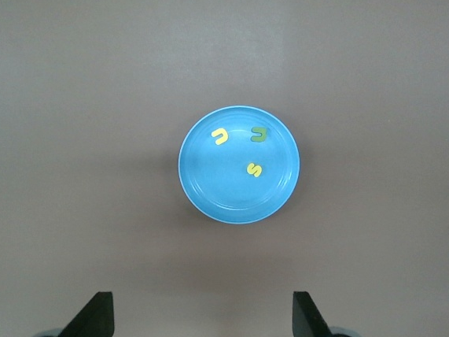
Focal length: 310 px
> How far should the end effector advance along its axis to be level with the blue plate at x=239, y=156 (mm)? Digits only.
355
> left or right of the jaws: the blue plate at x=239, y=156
right
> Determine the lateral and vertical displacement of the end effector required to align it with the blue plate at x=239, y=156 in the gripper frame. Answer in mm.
36 to the right, 76 up
